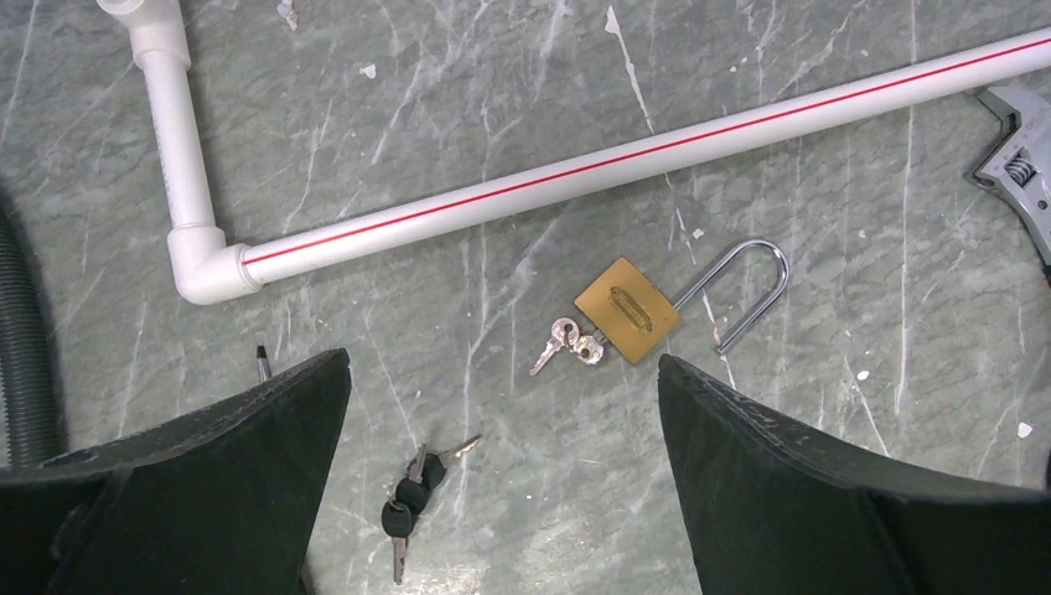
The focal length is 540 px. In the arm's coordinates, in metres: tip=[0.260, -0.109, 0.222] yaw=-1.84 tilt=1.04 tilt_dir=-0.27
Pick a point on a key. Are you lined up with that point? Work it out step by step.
Key: at (563, 329)
Where the gripper would land, going straight down: (517, 376)
Gap right in the image ≈ 0.030 m
Gap up in the image ≈ 0.031 m
Image right, in the arm's axes = (cos(yaw), sin(yaw)) = (cos(-1.84), sin(-1.84)) = (-0.266, -0.964)
Image up, in the arm's axes = (-sin(yaw), cos(yaw)) = (0.964, -0.266)
Move = gap right × image right + gap up × image up = 0.030 × (-0.266, -0.964) + 0.031 × (0.964, -0.266) = (0.022, -0.037) m
Target = tip + move = (0.260, -0.109) + (0.022, -0.037) = (0.282, -0.146) m
Distance to move = √(0.022² + (-0.037)²) = 0.043 m
Lined up (within 0.02 m)? 0.043 ≥ 0.02, so no
